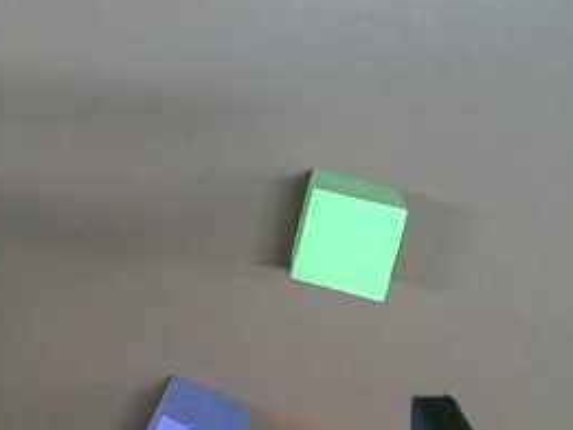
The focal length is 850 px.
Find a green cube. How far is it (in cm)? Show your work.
Location: (354, 218)
Edges: (336, 288), (363, 181)
Size in the image = sqrt((363 - 336)^2 + (288 - 181)^2) = 110 px
Physical size ≈ 7.0 cm
Depth = focal length * physical size / size in the image = 850 * 7.0 / 110 = 54.1 cm
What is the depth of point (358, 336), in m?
0.587
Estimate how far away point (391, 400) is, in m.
0.592
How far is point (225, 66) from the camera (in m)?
0.568
